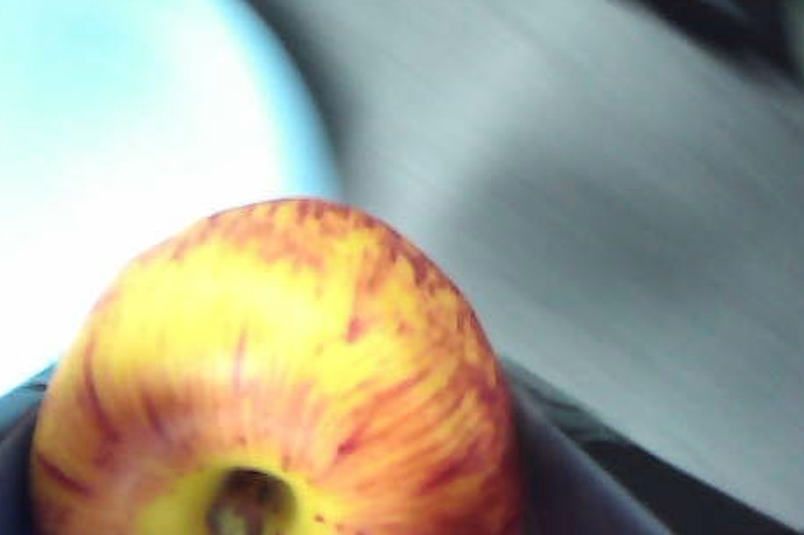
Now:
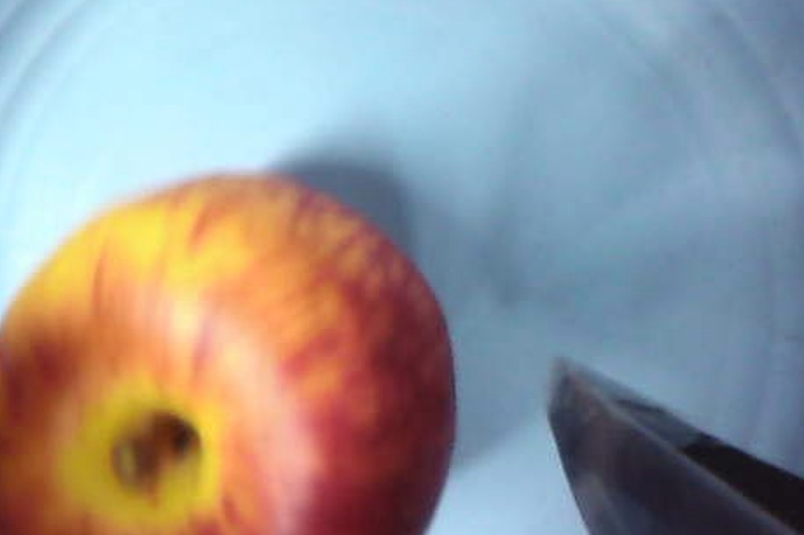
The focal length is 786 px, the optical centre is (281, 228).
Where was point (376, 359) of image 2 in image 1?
moved
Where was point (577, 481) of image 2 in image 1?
on the gripper
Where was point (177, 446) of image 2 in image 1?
moved
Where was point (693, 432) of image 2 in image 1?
on the gripper
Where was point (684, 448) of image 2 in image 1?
on the gripper
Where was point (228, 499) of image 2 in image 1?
moved
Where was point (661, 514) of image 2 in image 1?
on the gripper
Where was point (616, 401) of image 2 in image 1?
on the gripper
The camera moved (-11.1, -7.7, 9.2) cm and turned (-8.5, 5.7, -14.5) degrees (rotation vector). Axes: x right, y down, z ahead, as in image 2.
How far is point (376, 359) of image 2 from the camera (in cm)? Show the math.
Same point in image 1: it moved, so can't triangulate
Estimated depth ≈ 9.7 cm
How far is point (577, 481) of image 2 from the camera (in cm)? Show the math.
Same point in image 1: it moves with the camera, so can't triangulate
Estimated depth ≈ 12.3 cm
